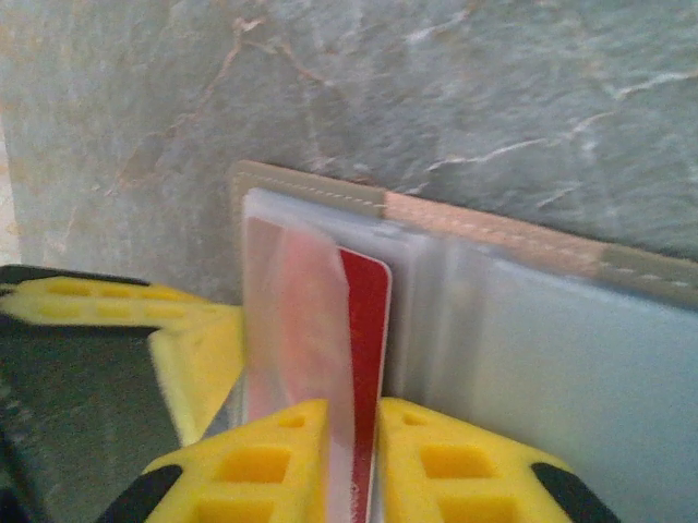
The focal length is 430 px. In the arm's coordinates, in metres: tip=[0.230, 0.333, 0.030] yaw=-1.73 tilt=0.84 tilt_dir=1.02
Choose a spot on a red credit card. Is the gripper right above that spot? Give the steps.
Red credit card: at (368, 327)
Spot straight below the gripper: (375, 407)
Gap right in the picture ≈ -0.004 m
Gap up in the picture ≈ 0.019 m
Picture right, in the arm's axes = (cos(yaw), sin(yaw)) = (cos(-1.73), sin(-1.73)) = (-0.159, -0.987)
Picture up, in the arm's axes = (-sin(yaw), cos(yaw)) = (0.987, -0.159)
Move = gap right · picture right + gap up · picture up = -0.004 · (-0.159, -0.987) + 0.019 · (0.987, -0.159) = (0.019, 0.001) m
Target = tip + move = (0.230, 0.333) + (0.019, 0.001) = (0.249, 0.334) m
Length of the move = √(0.019² + 0.001²) = 0.019 m
Lined up (within 0.02 m)? 0.019 < 0.02, so yes
